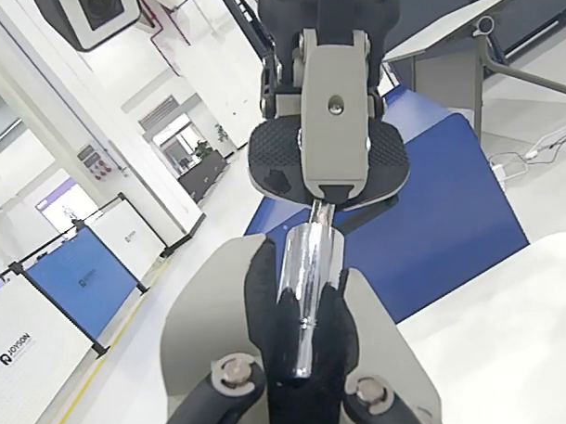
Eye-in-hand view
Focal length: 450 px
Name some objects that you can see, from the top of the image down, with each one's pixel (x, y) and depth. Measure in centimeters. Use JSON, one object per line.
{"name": "blue partition panel", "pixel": [452, 221], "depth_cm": 66.5}
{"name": "white partition panel", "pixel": [120, 227], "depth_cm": 580.7}
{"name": "blue partition panel", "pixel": [83, 276], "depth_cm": 471.6}

